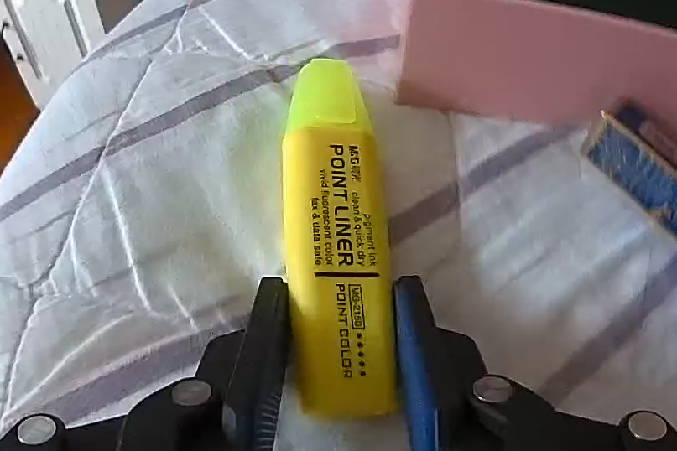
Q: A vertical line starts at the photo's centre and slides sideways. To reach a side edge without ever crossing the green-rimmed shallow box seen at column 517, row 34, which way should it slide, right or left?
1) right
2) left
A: 2) left
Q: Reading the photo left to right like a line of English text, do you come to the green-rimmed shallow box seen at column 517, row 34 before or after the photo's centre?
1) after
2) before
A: 1) after
